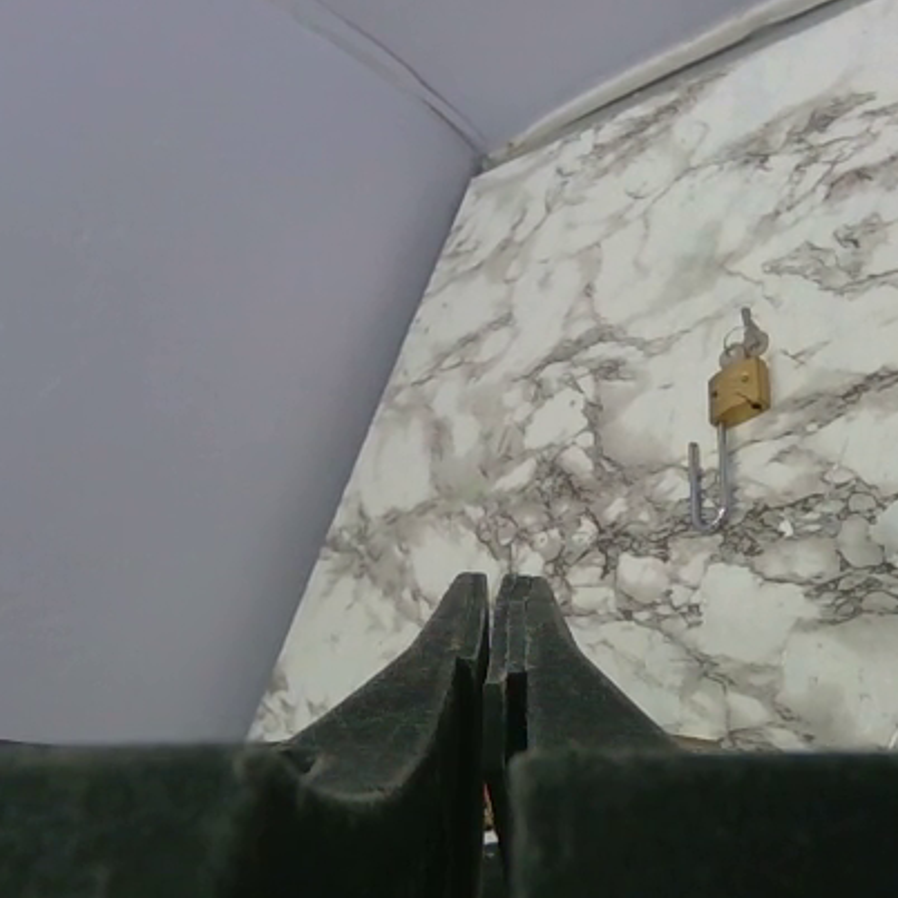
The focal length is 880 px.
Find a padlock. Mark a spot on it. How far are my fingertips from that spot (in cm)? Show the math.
Where the fingertips would meet: pixel (499, 592), depth ≈ 14.9 cm
Padlock: pixel (742, 392), depth ≈ 41.4 cm
Forward = object depth − fingertip depth = 41.4 − 14.9 = 26.5 cm
Right of the fingertips ≈ 10.2 cm
Down from the fingertips ≈ -6.2 cm
Total distance = √(forward² + right² + down²) = √(26.5² + 10.2² + (-6.2)²) = 29.1 cm
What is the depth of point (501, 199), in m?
0.738
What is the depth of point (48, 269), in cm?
63.3
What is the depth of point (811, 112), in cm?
47.4
